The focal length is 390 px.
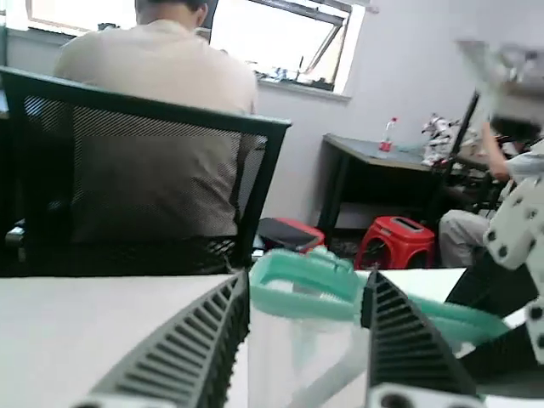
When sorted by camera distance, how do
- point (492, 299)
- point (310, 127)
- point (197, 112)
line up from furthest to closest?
1. point (310, 127)
2. point (197, 112)
3. point (492, 299)

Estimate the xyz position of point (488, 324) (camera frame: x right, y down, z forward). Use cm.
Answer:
(9.9, 5.5, 17.1)

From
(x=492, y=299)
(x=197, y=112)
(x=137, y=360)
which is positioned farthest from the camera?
(x=197, y=112)

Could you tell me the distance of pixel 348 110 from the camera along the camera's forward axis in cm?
258.7

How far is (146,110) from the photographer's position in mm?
699

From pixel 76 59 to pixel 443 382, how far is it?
2.724ft

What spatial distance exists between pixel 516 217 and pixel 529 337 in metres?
0.049

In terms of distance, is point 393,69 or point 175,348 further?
point 393,69

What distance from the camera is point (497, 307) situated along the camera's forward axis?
0.559 feet

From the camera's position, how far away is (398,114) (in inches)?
106.03

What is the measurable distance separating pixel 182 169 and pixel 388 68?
218.9cm

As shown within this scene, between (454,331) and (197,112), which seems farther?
(197,112)

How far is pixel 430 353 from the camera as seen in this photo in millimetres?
87

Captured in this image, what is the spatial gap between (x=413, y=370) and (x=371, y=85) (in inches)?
105.97

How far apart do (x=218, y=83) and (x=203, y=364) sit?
0.793 m

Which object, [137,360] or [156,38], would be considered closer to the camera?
[137,360]

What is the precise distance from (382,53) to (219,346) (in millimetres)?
2704

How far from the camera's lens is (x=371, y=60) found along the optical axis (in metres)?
2.495

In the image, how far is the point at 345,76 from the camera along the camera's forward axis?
247.8 cm

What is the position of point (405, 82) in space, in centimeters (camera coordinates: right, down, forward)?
(95.7, -79.7, 261.5)

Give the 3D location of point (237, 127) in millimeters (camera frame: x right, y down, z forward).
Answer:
(-51, -142, 748)

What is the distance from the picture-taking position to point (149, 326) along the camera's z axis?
0.463 meters

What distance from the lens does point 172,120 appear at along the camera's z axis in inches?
28.31
